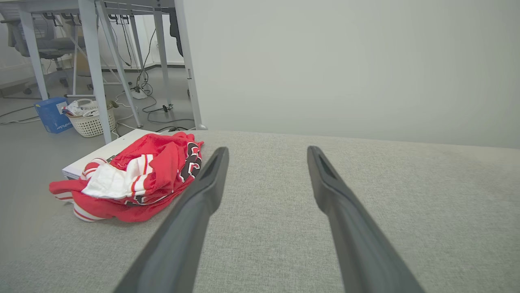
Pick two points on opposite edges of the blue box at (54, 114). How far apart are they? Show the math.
Physical size ≈ 21.7 cm
Edges: (49, 98), (61, 132)
Apparent size = sqrt((61 - 49)^2 + (132 - 98)^2) = 36 px
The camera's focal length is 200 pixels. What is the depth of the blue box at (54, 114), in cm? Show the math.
Distance = focal length * physical size / apparent size = 200 * 21.7 / 36 = 120.6 cm
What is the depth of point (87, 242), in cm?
23.3
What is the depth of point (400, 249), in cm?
22.0
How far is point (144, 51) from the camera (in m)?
2.599
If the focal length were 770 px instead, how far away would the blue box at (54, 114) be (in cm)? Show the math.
Distance = focal length * physical size / apparent size = 770 * 21.7 / 36 = 464.1 cm
